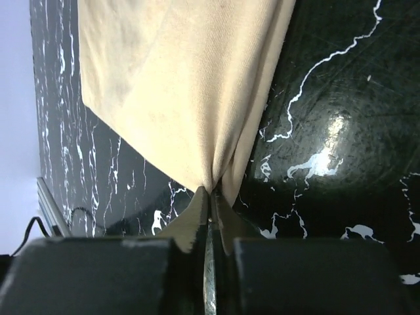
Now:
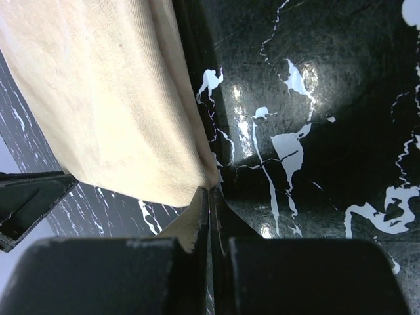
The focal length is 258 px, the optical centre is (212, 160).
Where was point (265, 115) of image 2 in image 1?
[365, 236]
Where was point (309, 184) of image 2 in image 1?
moved
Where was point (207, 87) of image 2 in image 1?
[308, 168]
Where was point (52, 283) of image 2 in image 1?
on the gripper
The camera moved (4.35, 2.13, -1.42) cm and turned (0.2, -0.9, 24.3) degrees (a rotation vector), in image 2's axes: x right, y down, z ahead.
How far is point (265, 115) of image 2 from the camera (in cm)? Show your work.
Match in image 1: (365, 236)
Lens distortion: small
Without the rotation = (365, 236) rotated by (-0.2, 0.9, -24.3) degrees = (389, 166)
Shift in x = 389 - 265 = 124 px
Pixels from centre = 389 - 212 = 177 px
Depth = (focal length × move right - pixels from centre × move ahead) / shift = (258 × 4.35 - 177 × (-1.42)) / 124 = (1122.3 - (-251.34)) / 124 = 1373.64 / 124 = 11.1 cm
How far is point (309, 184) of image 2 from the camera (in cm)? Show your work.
Match in image 1: it moved, so can't triangulate
Depth by eye ≈ 10.9 cm
